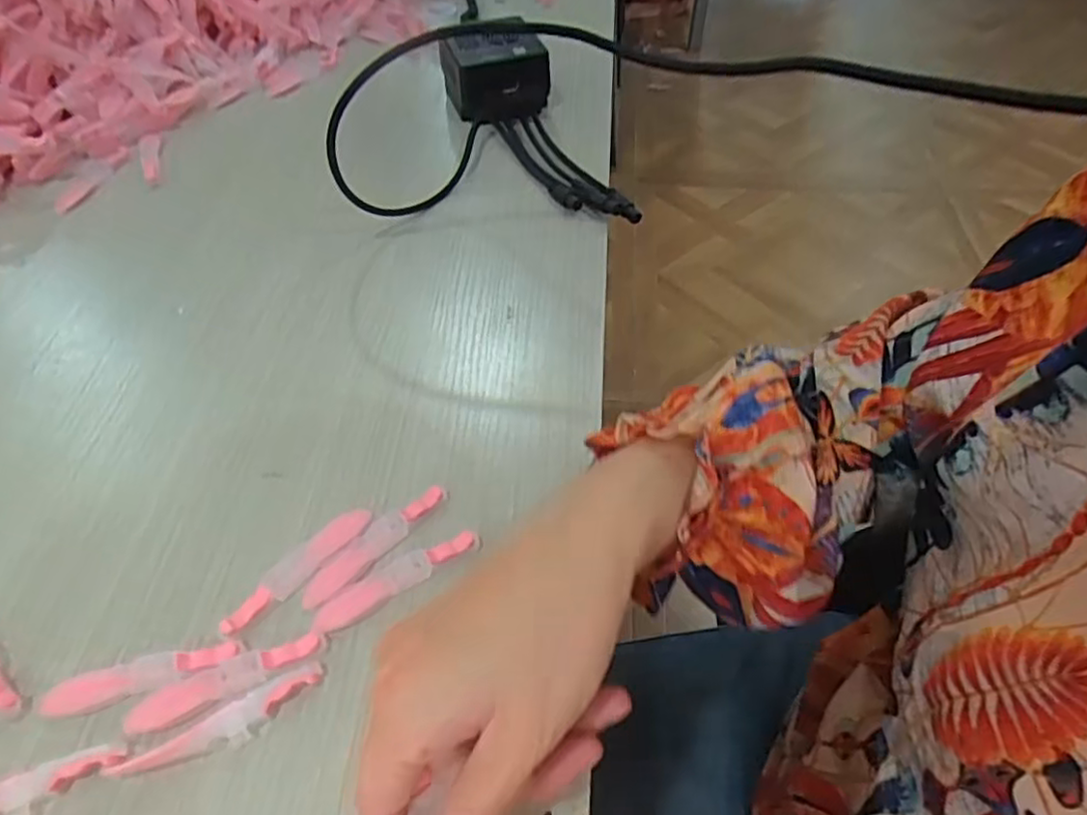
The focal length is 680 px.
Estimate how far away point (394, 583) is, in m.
0.30
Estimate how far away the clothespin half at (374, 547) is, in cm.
31.8
